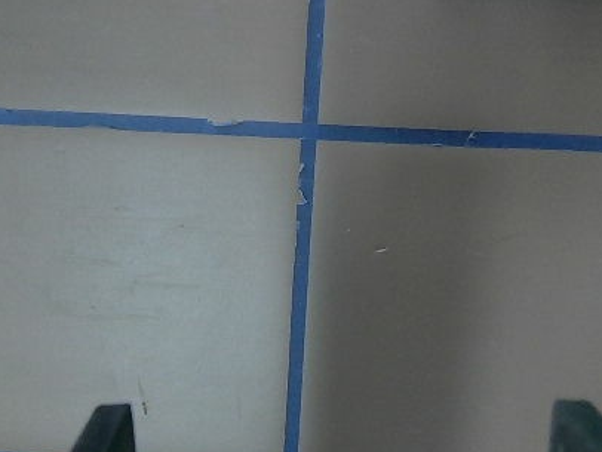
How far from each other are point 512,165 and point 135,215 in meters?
0.240

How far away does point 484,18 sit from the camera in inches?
16.52

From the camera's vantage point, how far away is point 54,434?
0.476 m

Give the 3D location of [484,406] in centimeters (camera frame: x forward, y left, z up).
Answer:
(46.6, -12.4, -12.2)

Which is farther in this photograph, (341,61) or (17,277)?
(17,277)

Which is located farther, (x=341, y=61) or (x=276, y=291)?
(x=276, y=291)

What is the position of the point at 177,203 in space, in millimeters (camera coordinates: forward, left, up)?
(444, 79, 14)

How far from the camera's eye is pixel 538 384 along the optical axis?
46.2 cm

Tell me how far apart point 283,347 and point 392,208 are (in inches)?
4.61

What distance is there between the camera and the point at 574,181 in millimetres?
437

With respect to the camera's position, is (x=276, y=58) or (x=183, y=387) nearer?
(x=276, y=58)

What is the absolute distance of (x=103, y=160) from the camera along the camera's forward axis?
0.440m

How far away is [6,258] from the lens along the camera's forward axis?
453 millimetres

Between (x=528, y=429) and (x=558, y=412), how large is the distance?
0.358 m

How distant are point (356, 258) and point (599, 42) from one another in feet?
0.642

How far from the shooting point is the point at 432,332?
1.501 feet

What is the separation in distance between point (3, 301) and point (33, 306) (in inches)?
0.79

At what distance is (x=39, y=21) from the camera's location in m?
0.425

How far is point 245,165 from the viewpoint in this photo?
0.439 meters

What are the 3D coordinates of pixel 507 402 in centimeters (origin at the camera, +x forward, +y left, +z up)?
(46.5, -13.9, -11.9)

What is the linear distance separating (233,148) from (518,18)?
7.40 inches
